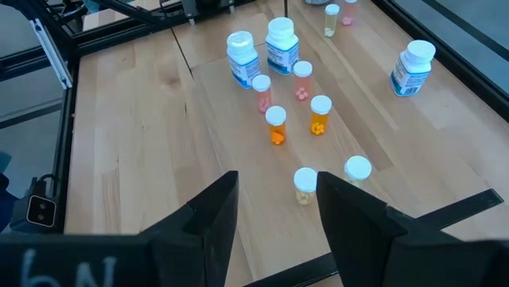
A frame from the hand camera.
What does the white cap at <358, 166> measure across? -> It's about 28 mm across.
Is the white cap at <358, 166> farther from the camera than the small orange bottle at <276, 112>, or is it the other way around? -> The farther one is the small orange bottle.
